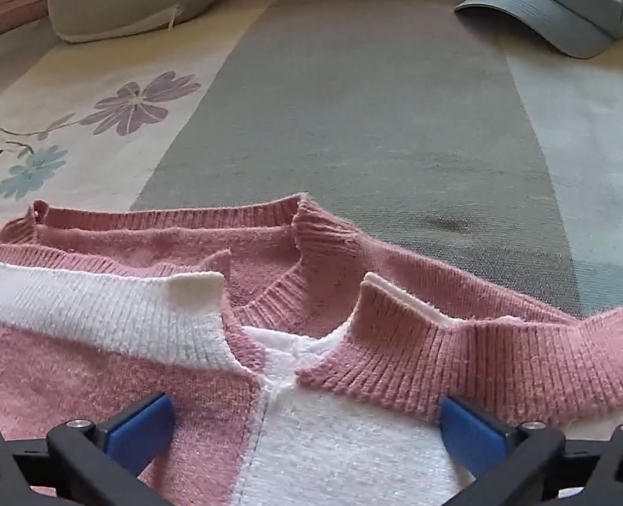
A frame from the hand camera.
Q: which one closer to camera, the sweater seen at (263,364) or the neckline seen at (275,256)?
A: The sweater
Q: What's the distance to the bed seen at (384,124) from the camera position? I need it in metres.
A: 0.279 m
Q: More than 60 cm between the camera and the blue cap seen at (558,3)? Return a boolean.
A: False
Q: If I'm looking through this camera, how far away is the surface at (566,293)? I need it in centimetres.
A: 17.9 cm
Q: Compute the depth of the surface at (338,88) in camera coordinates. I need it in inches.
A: 12.5 in
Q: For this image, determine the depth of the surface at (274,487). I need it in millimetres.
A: 125 mm
